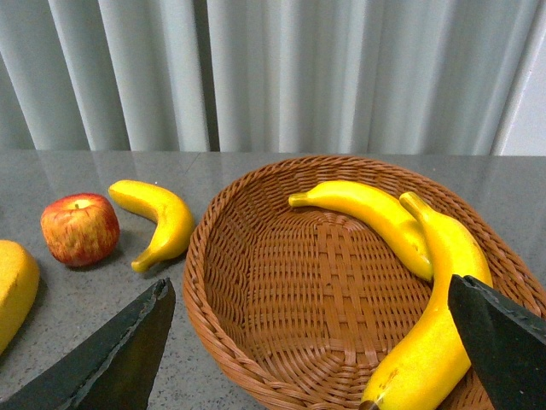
Based on this wrist cam shot, is the banana at x=147, y=200 left of where the TCP is now? Answer yes or no. Yes
Approach-axis distance from fingertips to the banana at x=147, y=200, please. Round it. 0.28 meters
